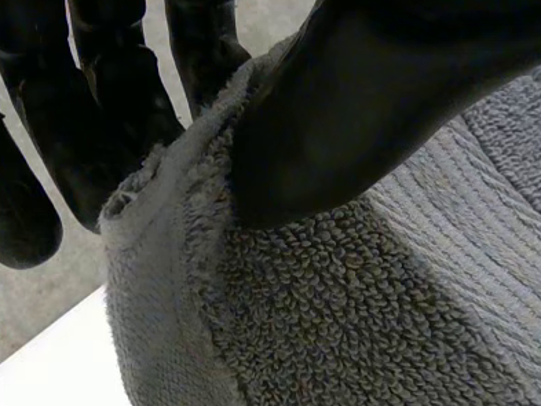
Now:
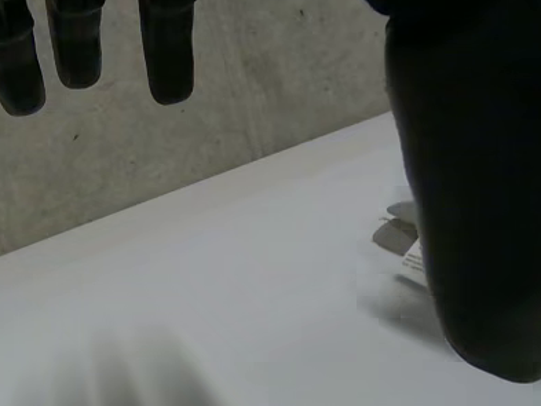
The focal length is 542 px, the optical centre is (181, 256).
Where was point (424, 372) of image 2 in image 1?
out of view
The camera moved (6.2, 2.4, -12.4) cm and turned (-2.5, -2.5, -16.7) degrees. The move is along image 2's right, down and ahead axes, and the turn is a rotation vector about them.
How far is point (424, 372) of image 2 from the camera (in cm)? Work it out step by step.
In image 1: out of view, so can't triangulate
Depth by eye ~ 20.6 cm
